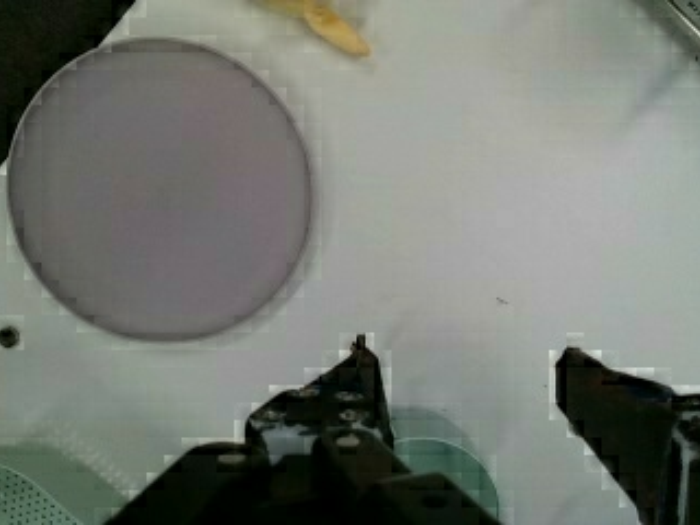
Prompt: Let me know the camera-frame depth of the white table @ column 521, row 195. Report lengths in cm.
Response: 53.1

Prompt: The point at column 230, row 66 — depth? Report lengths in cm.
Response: 51.8

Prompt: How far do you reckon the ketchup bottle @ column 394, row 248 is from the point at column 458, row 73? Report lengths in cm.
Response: not in the image

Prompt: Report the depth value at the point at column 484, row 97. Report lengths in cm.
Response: 53.3

